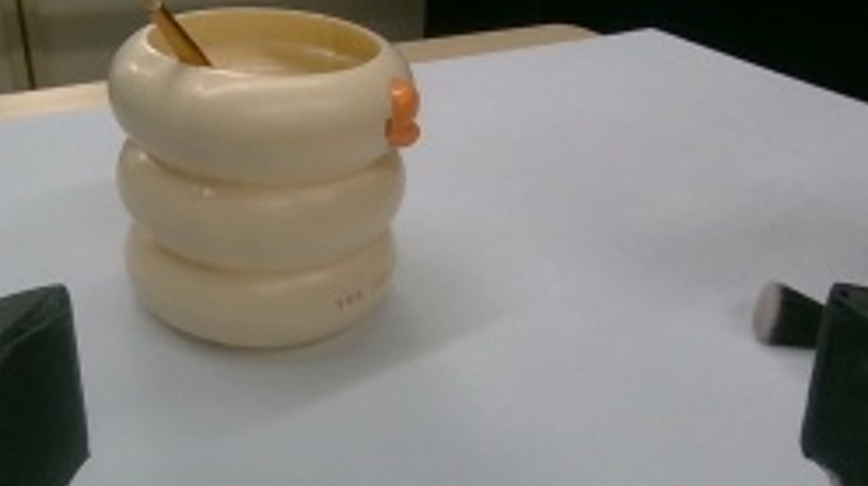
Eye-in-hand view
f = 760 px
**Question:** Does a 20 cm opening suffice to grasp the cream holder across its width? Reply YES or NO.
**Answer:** YES

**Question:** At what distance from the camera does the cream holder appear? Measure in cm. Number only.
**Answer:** 22.8

